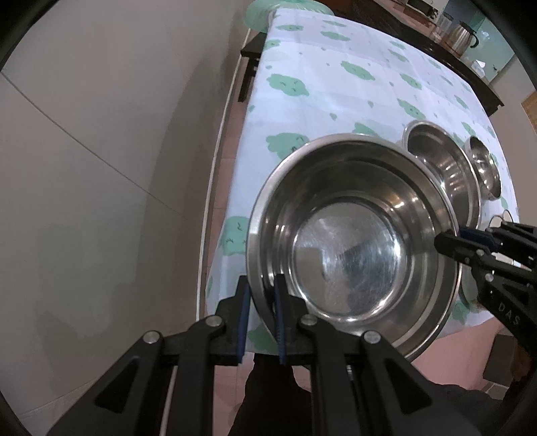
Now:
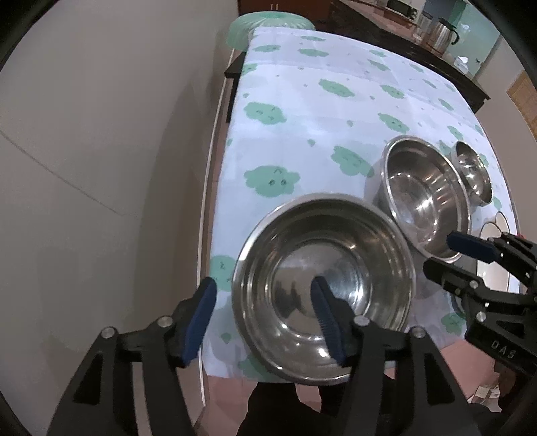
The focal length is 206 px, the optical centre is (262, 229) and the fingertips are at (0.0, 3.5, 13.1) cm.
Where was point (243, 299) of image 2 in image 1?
[260, 264]
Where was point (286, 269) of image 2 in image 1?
[309, 233]
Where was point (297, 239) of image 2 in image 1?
[322, 196]
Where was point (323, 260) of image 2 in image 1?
[352, 222]
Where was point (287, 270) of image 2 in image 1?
[311, 234]
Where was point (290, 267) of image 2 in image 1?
[315, 230]
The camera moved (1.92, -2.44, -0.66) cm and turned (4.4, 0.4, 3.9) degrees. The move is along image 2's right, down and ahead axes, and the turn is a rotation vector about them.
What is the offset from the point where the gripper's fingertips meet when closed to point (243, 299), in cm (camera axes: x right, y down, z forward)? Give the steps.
Same point in image 1: (260, 264)
Lens distortion: too large to triangulate
Depth ≈ 16.2 cm
Right of the camera ≈ -1.6 cm
Down from the camera ≈ 5.8 cm
From the fingertips = (right, down, depth) - fingertips = (-1.6, 5.8, 16.2) - (0.0, 3.5, 13.1) = (-1.6, 2.3, 3.1) cm
Would the fingertips close on that exact spot? no
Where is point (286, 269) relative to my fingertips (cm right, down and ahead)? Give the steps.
Same point in image 1: (309, 233)
Lens distortion: small
Corrected for the turn = (309, 233) rotated by (-4.4, -0.4, -3.9) degrees = (308, 246)
Shift in y = 246 - 269 = -23 px
Pixels from centre = 246 - 229 = 17 px
Depth = (focal length × move down - pixels from centre × move ahead) / shift = (206 × (-2.44) - 17 × (-0.66)) / (-23) = (-502.64 - (-11.22)) / (-23) = -491.42 / (-23) = 21.4 cm
Right of the camera = (x - centre x) × depth / focal length = (286 - 262) × 21.4 / 206 = 2.5 cm
Down from the camera = (y - centre y) × depth / focal length = (269 - 229) × 21.4 / 206 = 4.2 cm
From the fingertips = (right, down, depth) - fingertips = (2.5, 4.2, 21.4) - (0.0, 3.5, 13.1) = (2.5, 0.7, 8.3) cm
Would the fingertips close on that exact spot? no
